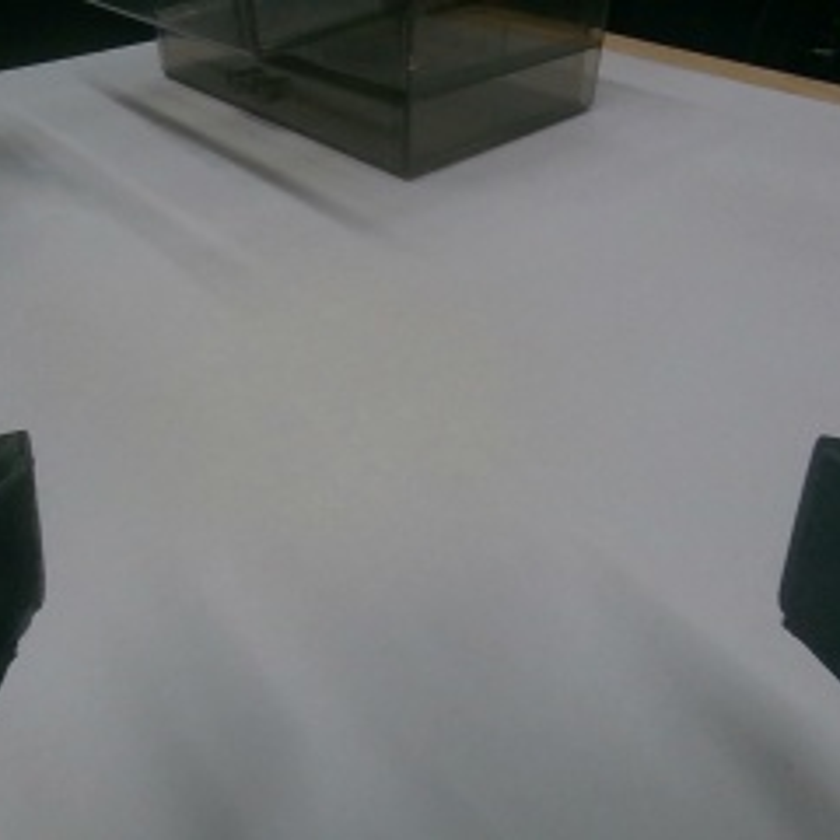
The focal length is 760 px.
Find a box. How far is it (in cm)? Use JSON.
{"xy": [386, 71], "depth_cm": 32.6}
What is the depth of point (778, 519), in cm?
18.6
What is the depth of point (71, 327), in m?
0.268
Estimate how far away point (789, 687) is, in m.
0.152
